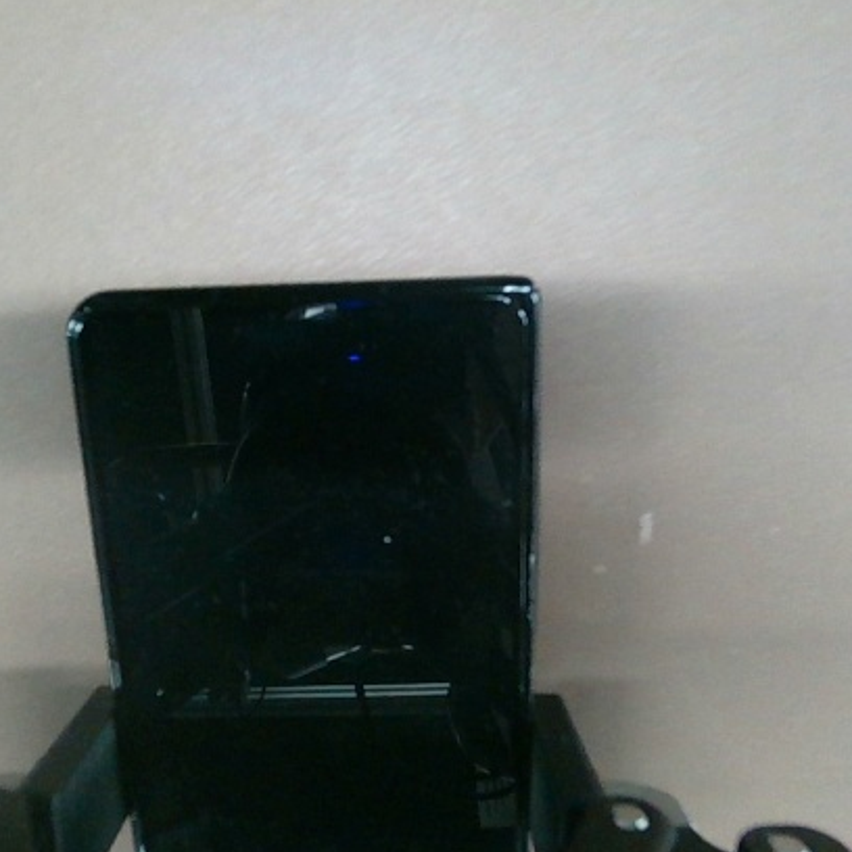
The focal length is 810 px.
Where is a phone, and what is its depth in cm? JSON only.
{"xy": [308, 456], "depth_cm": 12.3}
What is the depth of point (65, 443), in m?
0.152
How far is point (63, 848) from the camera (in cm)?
11.7
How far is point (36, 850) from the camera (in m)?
0.105
